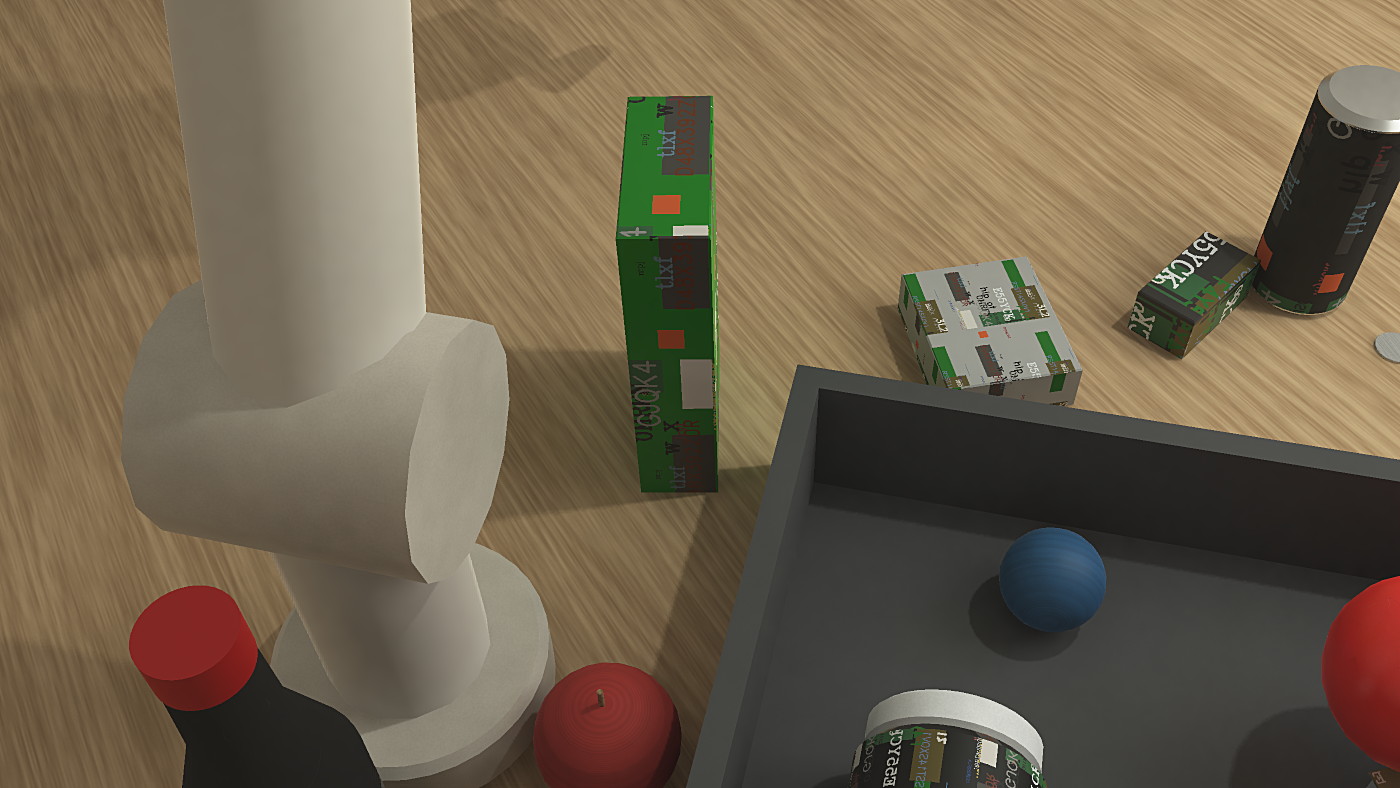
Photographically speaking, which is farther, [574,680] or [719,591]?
[719,591]

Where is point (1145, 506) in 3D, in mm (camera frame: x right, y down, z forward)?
(210, 53, 638)

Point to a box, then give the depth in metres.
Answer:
[671, 289], 0.577 metres

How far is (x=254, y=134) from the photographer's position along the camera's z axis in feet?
1.278

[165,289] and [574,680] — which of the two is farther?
[165,289]

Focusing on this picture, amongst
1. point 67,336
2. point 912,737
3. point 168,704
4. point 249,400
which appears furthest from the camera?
point 67,336

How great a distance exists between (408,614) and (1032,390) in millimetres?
349

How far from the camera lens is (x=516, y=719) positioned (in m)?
0.571

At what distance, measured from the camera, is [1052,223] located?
2.660 feet

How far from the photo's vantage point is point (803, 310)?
2.522 feet

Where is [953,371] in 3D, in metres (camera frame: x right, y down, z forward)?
(0.130, -0.012, 0.697)

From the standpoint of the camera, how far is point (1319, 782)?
22.54 inches

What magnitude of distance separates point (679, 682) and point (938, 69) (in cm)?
49.1

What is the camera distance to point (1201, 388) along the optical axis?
722 mm

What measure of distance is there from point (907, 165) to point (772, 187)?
0.286ft

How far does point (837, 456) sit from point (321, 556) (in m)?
0.284

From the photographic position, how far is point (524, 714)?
0.576 m

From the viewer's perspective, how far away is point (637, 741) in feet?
1.775
